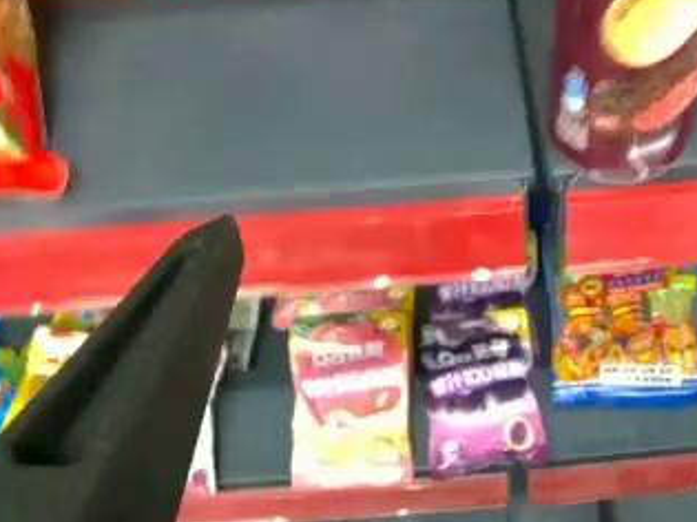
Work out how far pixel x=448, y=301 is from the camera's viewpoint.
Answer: I'd estimate 0.733 m.
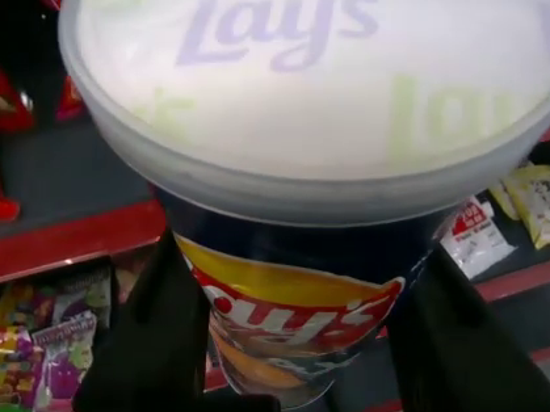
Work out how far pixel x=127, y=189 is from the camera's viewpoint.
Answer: I'd estimate 0.394 m.
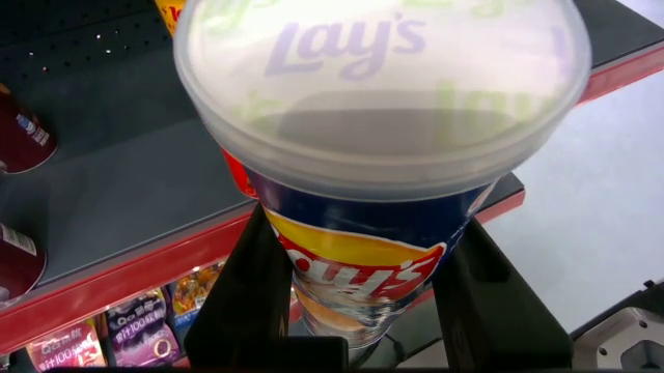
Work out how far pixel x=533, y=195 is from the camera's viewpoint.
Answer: I'd estimate 1.348 m.
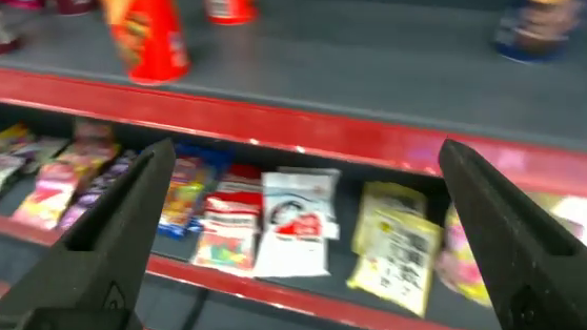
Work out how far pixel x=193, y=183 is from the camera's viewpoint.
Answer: I'd estimate 0.778 m.
